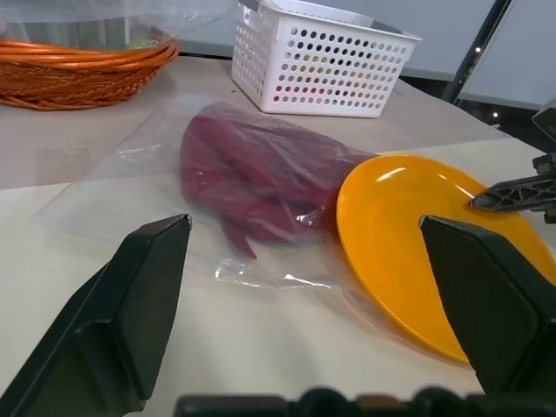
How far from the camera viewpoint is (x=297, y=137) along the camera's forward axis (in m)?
0.327

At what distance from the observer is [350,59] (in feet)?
1.595

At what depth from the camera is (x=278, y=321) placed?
8.32 inches

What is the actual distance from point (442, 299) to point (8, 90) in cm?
40.8

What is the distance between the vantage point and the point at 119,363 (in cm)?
6.3

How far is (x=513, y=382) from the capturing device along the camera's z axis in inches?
2.56

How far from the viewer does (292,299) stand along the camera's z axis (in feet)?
0.747

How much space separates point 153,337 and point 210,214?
0.195 m

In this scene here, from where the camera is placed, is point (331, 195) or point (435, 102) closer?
point (331, 195)

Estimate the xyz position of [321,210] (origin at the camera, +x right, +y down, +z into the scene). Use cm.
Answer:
(3.3, 0.2, 26.8)

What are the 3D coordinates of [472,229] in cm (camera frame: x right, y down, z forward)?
(4.6, 0.5, 8.1)

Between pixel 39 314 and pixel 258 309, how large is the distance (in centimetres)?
11.9

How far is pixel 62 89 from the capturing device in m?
0.332

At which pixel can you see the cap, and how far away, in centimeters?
[252, 174], 26.3 centimeters

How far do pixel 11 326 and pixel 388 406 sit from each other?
0.199m

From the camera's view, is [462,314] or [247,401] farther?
[462,314]

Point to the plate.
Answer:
(410, 236)

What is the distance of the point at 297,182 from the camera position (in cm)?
27.1

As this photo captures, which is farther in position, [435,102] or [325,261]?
[435,102]
